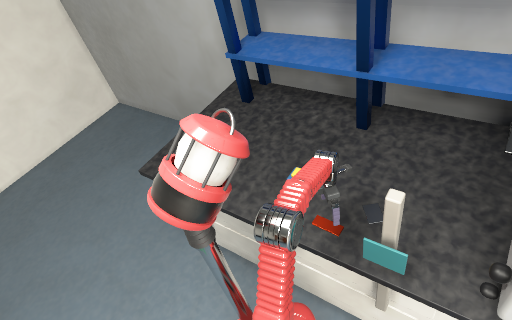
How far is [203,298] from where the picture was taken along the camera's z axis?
88.45 inches

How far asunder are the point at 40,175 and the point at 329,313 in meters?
3.189

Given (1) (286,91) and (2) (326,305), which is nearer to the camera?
(2) (326,305)

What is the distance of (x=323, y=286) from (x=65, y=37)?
3.544 m

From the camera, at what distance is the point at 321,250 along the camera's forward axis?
141.6 cm

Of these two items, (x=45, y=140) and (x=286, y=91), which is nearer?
(x=286, y=91)

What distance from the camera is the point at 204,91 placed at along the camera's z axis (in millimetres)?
3130

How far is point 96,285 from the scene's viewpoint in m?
2.483

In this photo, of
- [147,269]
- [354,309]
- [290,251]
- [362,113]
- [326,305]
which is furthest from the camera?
[147,269]

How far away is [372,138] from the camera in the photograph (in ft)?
5.958

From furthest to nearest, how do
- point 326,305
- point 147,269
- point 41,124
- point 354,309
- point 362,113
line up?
point 41,124 → point 147,269 → point 326,305 → point 354,309 → point 362,113

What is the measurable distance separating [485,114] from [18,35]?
389.0 centimetres

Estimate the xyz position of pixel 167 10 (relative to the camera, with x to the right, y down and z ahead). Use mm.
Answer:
(-691, -1168, 2673)

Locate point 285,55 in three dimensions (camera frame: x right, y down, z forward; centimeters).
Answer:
(16.4, -58.1, 190.2)

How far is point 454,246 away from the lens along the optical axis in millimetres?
1315

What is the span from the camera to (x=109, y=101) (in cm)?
422.4

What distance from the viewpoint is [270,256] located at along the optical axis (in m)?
0.867

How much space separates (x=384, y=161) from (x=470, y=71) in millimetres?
530

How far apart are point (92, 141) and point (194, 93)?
56.70 inches

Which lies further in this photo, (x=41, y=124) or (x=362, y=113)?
(x=41, y=124)

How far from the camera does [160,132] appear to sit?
3685 millimetres

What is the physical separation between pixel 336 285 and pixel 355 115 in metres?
0.949

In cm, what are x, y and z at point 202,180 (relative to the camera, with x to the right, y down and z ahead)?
(-10.7, 4.1, 68.5)
